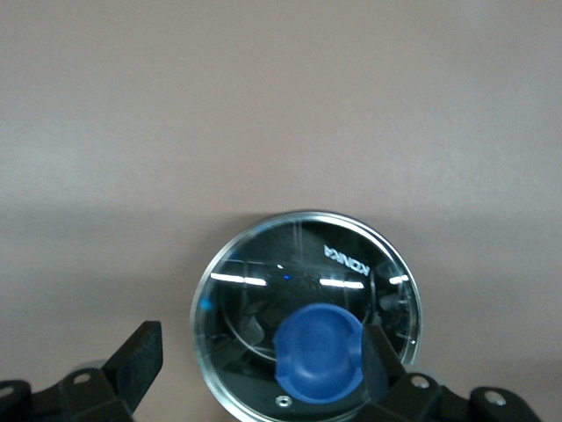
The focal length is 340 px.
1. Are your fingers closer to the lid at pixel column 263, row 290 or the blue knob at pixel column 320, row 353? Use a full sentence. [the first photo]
Of the lid at pixel column 263, row 290 and the blue knob at pixel column 320, row 353, the manipulator's fingertips sit nearer to the blue knob.
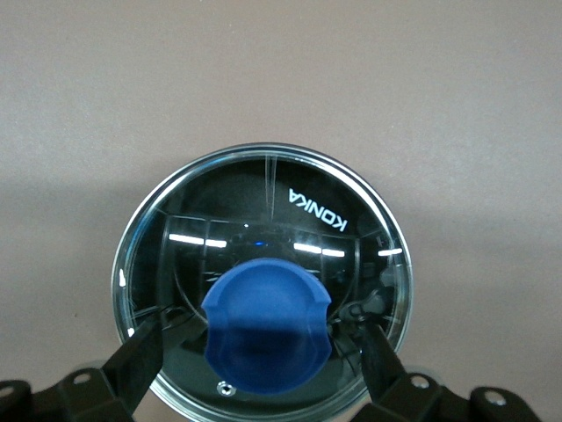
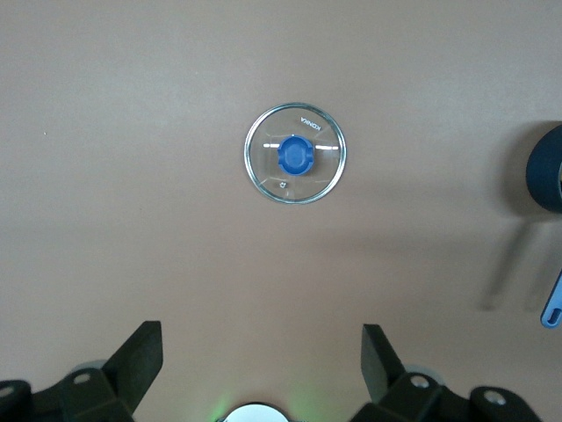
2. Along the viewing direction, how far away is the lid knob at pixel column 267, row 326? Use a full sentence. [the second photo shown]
Looking through the camera, the lid knob at pixel column 267, row 326 is about 149 millimeters away.
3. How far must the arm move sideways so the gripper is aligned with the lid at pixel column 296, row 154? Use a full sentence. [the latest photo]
Seen from the wrist camera, the lid at pixel column 296, row 154 is offset from the fingertips by 29 millimeters to the right.
